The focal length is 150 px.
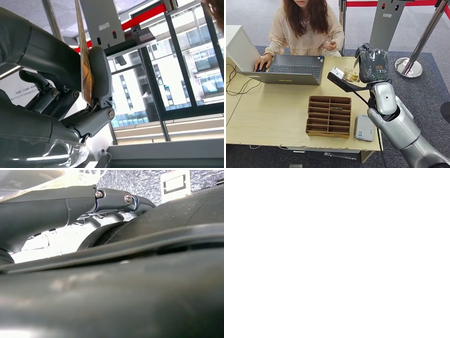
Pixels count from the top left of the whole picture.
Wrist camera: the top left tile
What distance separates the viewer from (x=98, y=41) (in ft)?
3.099

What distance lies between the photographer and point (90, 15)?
3.108 feet

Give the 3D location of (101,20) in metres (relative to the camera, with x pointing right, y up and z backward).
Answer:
(-0.068, 0.391, -0.935)

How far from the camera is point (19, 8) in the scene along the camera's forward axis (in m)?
1.782

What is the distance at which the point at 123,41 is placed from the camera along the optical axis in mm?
909

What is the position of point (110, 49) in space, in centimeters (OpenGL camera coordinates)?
(-1.2, 20.3, -90.5)

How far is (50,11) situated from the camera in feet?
4.198

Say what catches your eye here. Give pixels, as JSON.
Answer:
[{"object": "ID card", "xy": [84, 70]}]

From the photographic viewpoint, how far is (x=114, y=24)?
3.016 ft

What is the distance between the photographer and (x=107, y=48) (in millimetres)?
912

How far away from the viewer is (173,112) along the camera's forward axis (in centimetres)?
316.7
